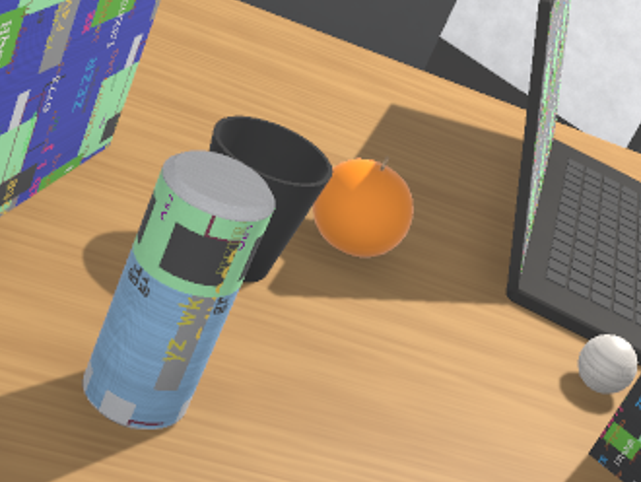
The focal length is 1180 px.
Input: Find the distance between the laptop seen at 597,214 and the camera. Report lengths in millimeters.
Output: approximately 1012 millimetres
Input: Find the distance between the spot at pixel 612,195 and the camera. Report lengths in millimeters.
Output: approximately 1065 millimetres
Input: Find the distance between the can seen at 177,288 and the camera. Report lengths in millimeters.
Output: approximately 536 millimetres
